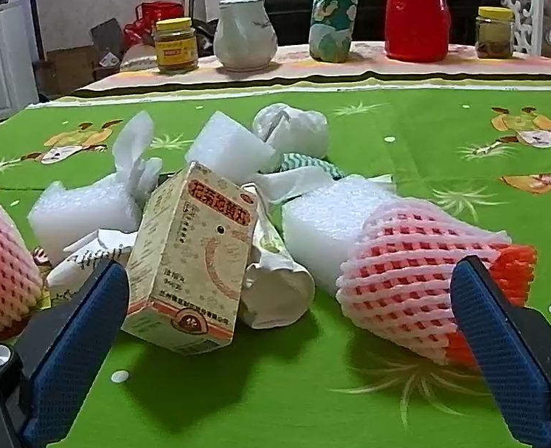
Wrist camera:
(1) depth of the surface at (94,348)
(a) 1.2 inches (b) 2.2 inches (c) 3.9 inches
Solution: (c)
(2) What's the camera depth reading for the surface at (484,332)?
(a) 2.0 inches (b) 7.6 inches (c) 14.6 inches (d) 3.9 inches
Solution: (d)
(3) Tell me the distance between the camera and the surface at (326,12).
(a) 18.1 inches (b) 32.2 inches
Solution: (b)
